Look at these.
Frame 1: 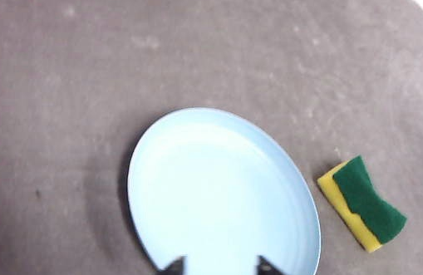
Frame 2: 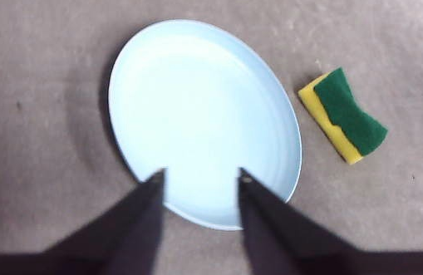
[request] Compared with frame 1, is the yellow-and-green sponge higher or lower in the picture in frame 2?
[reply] Higher
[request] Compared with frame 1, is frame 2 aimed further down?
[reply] Yes
